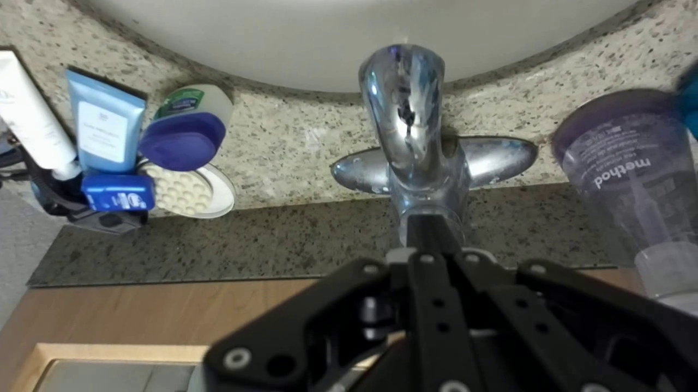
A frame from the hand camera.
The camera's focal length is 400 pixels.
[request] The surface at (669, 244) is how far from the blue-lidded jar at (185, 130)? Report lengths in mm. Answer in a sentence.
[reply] The distance is about 285 millimetres.
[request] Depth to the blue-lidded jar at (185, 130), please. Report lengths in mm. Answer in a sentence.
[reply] I'd say 242 millimetres.
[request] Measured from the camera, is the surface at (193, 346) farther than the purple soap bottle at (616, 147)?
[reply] Yes.
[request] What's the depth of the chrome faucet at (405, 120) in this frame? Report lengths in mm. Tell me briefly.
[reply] Around 192 millimetres.
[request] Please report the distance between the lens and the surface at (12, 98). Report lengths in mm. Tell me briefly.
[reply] Roughly 281 millimetres.
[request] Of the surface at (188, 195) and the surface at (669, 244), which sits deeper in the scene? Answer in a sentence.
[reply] The surface at (188, 195) is further.
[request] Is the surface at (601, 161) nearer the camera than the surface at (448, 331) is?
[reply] No.
